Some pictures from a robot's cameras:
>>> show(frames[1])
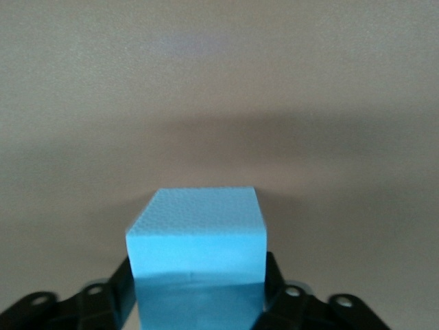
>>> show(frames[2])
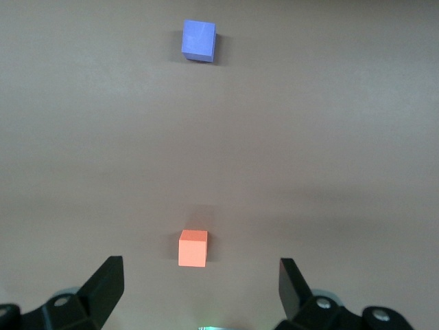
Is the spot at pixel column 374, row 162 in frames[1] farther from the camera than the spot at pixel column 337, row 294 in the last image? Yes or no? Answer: No.
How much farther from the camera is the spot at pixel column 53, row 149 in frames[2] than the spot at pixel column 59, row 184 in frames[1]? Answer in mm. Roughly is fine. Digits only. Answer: 448
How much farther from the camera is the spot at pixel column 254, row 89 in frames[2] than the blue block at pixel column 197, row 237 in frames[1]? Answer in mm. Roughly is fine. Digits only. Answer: 470
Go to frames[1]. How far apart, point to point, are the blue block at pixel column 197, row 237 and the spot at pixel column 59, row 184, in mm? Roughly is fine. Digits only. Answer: 103
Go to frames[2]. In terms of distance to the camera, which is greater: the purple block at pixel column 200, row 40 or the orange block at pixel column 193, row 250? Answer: orange block
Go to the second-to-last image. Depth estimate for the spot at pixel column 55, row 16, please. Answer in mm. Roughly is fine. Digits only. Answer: 139
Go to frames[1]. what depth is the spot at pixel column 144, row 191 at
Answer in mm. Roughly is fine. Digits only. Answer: 164
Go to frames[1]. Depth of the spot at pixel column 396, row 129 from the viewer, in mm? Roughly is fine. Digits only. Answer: 155
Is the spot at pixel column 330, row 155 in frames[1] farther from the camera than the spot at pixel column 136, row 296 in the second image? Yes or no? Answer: No.
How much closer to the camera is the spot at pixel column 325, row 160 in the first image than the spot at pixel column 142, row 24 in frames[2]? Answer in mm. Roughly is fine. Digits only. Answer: 401
